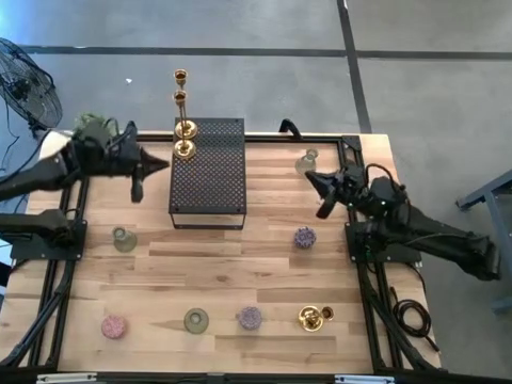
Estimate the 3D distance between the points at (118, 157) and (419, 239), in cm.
79.0
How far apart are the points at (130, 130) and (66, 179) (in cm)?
18.9
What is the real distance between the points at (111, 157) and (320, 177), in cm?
53.1
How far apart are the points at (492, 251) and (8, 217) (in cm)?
118.2
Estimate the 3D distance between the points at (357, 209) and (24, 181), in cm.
77.9
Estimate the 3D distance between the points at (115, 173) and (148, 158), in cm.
8.7
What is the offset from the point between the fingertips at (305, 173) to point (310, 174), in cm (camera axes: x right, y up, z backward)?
1.1, -0.3, 1.1
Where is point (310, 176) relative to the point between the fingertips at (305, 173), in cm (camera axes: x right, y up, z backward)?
0.9, -0.9, 1.6
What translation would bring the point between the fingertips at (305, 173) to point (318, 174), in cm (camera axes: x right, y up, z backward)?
3.0, -0.3, 1.3
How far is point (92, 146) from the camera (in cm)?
69.4
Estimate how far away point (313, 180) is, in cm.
89.4
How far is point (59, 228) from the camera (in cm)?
90.0
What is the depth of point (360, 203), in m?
0.84
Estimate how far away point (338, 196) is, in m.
0.86
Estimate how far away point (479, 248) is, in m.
0.78
